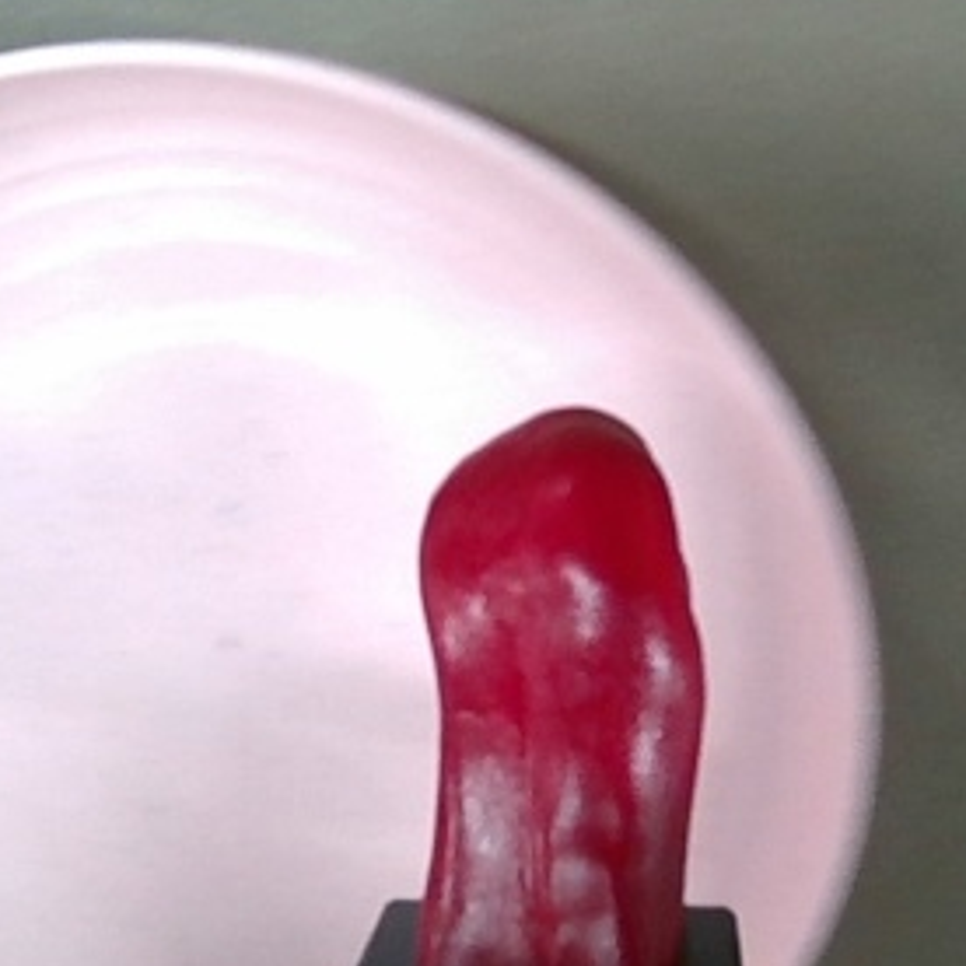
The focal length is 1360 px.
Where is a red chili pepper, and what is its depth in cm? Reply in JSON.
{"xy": [554, 596], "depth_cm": 12.6}
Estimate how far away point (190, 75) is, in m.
0.179
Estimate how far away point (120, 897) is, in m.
0.234
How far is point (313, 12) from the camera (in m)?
0.199
